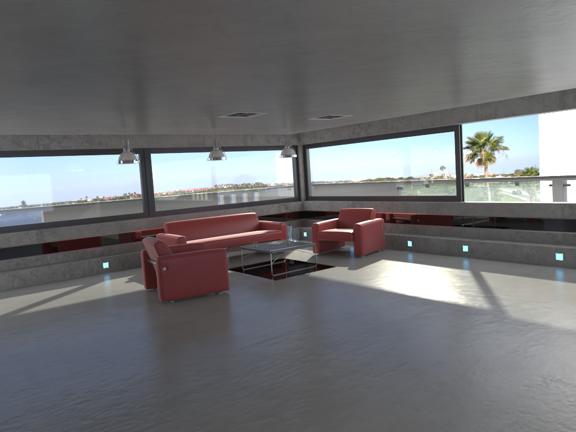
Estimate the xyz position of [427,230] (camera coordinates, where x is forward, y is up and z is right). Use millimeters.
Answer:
(10267, -307, 2865)

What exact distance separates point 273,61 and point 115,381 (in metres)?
3.08

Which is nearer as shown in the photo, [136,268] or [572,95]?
[572,95]

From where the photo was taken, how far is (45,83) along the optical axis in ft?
14.3

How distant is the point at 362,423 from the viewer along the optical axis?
11.2ft

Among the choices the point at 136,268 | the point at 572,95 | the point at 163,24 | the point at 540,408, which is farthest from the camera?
the point at 136,268

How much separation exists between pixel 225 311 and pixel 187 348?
1.33 m

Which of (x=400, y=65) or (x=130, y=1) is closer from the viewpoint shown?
(x=130, y=1)

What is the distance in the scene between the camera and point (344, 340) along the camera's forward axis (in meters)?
5.07

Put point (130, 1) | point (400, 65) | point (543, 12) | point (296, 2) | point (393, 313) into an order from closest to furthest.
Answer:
point (130, 1)
point (296, 2)
point (543, 12)
point (400, 65)
point (393, 313)

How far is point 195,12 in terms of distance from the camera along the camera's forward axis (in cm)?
275

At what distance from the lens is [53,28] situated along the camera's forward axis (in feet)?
9.41

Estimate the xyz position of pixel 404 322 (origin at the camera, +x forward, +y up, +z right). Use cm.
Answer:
(554, -118, 129)

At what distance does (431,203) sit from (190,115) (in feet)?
17.6

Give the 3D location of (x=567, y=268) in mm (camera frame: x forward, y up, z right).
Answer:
(7684, -810, 4302)

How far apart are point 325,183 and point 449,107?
503 cm

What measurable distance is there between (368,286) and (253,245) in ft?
9.04

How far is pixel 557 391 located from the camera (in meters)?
3.68

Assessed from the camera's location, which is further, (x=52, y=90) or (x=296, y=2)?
(x=52, y=90)

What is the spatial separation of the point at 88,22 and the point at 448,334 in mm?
4231

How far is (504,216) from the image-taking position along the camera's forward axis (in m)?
8.92

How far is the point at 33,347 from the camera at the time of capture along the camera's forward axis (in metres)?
5.47

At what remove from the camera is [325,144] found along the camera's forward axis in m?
12.6
